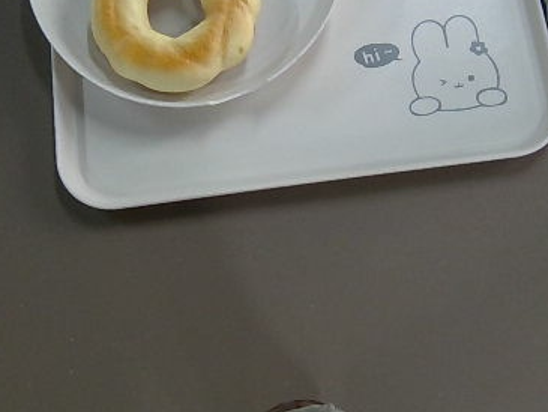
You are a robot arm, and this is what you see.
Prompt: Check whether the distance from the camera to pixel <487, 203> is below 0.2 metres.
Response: No.

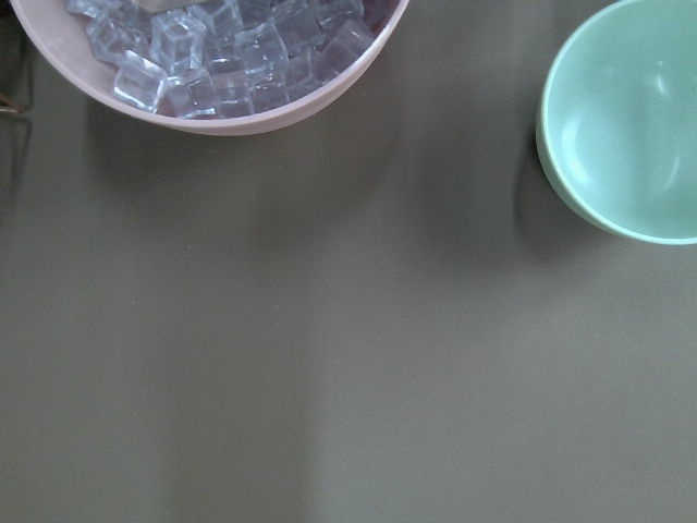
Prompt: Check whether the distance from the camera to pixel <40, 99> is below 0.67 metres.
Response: Yes.

